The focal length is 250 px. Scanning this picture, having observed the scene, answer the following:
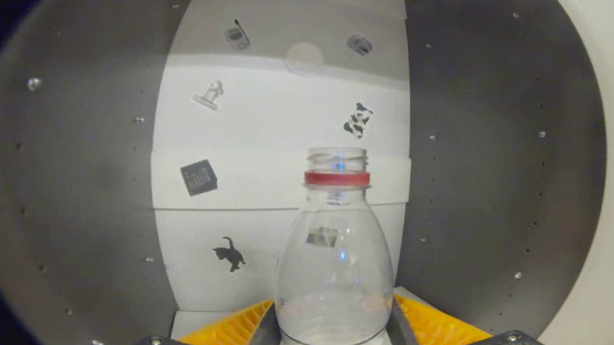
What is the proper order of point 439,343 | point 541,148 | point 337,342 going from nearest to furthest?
point 439,343 < point 337,342 < point 541,148

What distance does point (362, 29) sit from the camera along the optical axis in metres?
0.341

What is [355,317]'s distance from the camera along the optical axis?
0.097 metres

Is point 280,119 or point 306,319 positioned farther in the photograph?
point 280,119

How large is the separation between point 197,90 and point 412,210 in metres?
0.368

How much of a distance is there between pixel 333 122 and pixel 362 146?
57 mm

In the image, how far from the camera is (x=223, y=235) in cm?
29.4

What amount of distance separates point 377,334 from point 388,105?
0.348 meters

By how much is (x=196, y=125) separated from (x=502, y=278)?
0.422m

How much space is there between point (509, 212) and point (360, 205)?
21.4cm

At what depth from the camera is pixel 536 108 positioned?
16.6 centimetres

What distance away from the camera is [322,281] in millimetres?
102

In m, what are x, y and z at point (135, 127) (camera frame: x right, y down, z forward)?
(-0.180, -0.053, 0.209)

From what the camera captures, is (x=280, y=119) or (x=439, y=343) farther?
(x=280, y=119)

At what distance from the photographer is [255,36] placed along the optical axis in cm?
29.6

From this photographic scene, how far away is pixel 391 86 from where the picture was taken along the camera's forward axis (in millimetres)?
358

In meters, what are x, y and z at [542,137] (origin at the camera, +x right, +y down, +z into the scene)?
(0.234, -0.043, 0.163)

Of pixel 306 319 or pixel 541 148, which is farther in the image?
pixel 541 148

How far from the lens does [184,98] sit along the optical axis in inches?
10.87

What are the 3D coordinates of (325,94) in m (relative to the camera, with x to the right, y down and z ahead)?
(0.024, -0.123, 0.328)

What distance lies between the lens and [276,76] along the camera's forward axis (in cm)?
30.8

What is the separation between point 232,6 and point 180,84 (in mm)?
159

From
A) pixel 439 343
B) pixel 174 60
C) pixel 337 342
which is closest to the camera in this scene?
pixel 439 343
